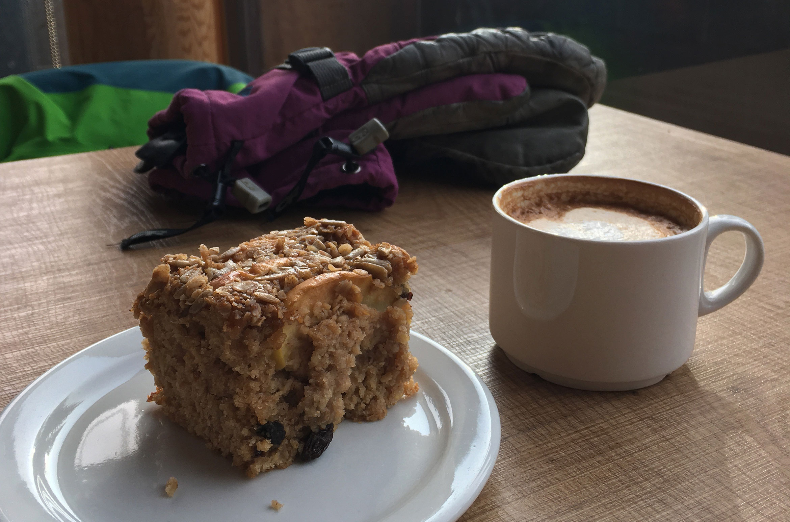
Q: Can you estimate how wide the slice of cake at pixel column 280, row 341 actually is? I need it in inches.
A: Best guess: 3.1 inches.
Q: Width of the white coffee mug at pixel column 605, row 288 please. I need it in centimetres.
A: Maybe 7.6 centimetres.
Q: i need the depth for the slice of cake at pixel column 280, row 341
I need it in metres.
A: It's 0.346 metres away.
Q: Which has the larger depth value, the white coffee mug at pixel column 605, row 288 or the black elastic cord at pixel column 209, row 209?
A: The black elastic cord sits farther back.
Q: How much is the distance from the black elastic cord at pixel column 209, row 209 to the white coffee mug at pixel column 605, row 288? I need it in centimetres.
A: roughly 23.3 centimetres
